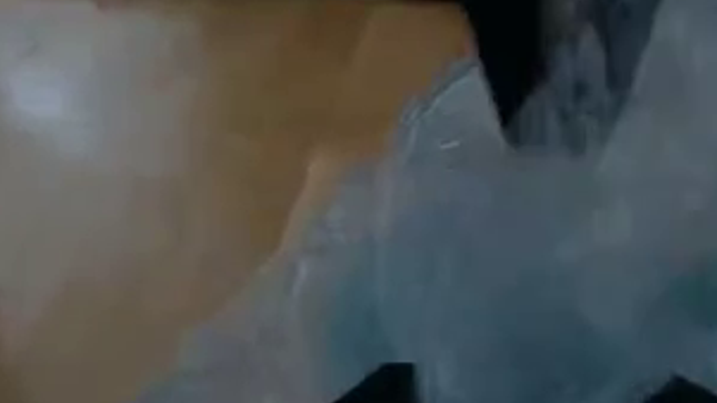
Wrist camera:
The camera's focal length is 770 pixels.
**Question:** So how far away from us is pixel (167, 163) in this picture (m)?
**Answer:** About 0.356 m

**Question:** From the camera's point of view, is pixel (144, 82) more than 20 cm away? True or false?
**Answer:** True

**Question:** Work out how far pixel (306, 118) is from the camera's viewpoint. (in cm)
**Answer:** About 38.6 cm

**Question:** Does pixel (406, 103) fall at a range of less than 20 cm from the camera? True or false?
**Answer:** False

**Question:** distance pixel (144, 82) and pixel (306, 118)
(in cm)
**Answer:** About 9.3 cm

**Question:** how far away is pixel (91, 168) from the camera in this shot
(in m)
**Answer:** About 0.354 m

